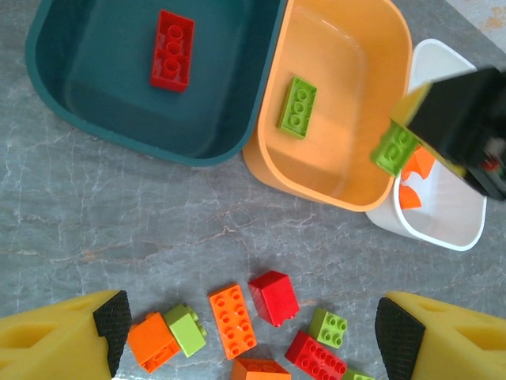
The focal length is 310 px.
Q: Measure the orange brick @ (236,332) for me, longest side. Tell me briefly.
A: In real life, the orange brick @ (236,332) is about 6.4 cm long.
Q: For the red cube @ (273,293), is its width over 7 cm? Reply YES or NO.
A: NO.
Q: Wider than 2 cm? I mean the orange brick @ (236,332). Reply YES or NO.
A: YES.
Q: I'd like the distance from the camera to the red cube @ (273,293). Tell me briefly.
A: The red cube @ (273,293) is at a depth of 29.2 cm.
